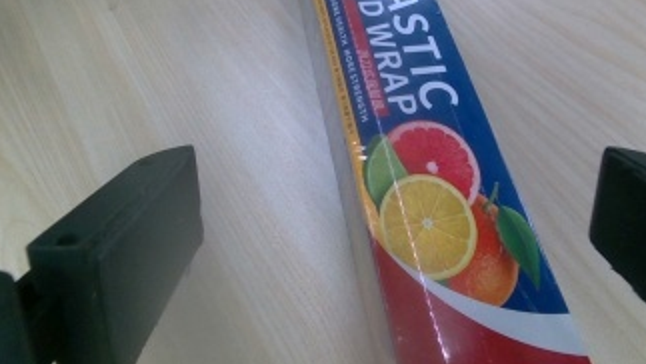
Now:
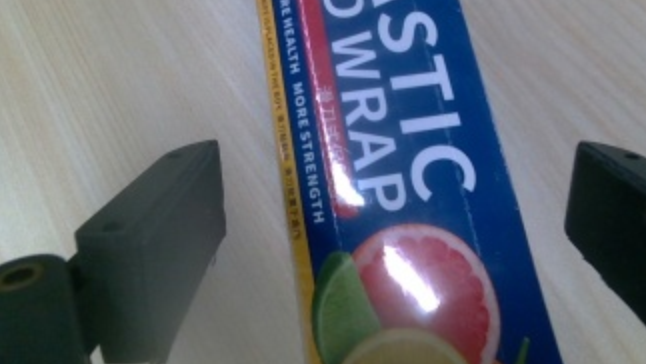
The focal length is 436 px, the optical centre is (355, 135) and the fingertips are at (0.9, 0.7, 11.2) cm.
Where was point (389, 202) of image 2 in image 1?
[405, 109]
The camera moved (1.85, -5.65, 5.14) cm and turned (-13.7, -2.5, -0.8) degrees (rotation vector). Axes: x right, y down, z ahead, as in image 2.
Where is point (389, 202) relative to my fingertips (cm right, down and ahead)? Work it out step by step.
Same point in image 1: (405, 109)
Lens distortion: small
With the camera's turn undone = (405, 109) rotated by (13.7, 2.5, 0.8) degrees = (428, 1)
Disparity in y = 1 - 202 = -201 px
Pixels from centre = 1 - 135 = -134 px
Depth = (focal length * move down - pixels from centre * move ahead) / disparity = (436 * (-5.65) - (-134) * 5.14) / (-201) = (-2463.4 - (-688.76)) / (-201) = -1774.64 / (-201) = 8.8 cm
Right of the camera = (x - centre x) * depth / focal length = (389 - 355) * 8.8 / 436 = 0.7 cm
Down from the camera = (y - centre y) * depth / focal length = (202 - 135) * 8.8 / 436 = 1.4 cm
Offset = (right, down, depth) - fingertips = (0.7, 1.4, 8.8) - (0.9, 0.7, 11.2) = (-0.2, 0.7, -2.4) cm
Between the fingers? maybe
